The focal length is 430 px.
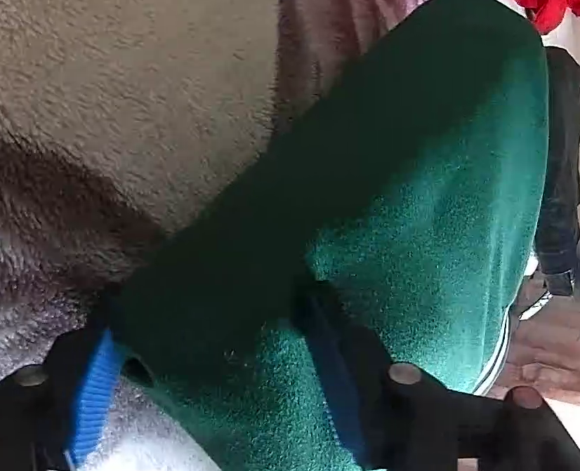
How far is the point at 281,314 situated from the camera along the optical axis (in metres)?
0.11

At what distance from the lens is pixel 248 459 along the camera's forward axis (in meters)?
0.11

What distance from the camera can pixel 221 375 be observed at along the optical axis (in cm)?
10.7

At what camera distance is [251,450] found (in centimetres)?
11.1

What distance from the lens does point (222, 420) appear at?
0.354 feet

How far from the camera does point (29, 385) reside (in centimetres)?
7.0

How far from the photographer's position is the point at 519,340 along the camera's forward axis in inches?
60.15

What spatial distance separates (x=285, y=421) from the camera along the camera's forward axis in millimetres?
110

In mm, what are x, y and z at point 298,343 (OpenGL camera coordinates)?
(3, -29, -114)

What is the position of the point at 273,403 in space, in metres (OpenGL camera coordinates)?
(-0.003, -0.044, -0.109)

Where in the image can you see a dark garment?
(562, 151)
